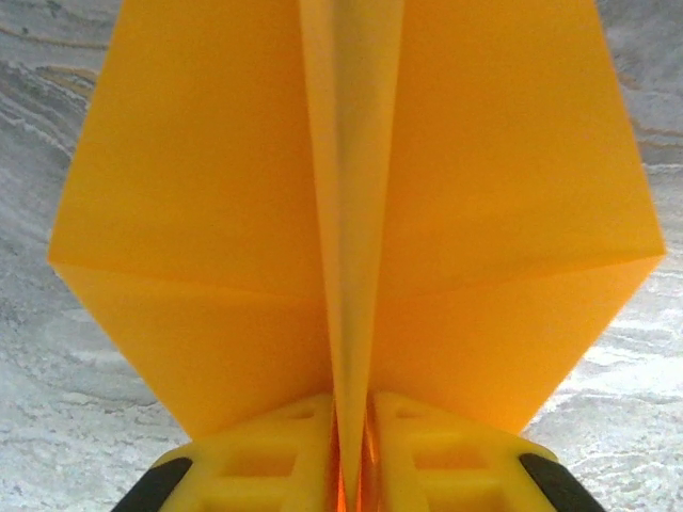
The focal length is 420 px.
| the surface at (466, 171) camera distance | 3 inches. |
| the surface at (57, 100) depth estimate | 3 inches. |
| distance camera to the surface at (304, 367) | 3 inches. |
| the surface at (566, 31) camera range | 3 inches. |
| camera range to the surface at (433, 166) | 3 inches. |
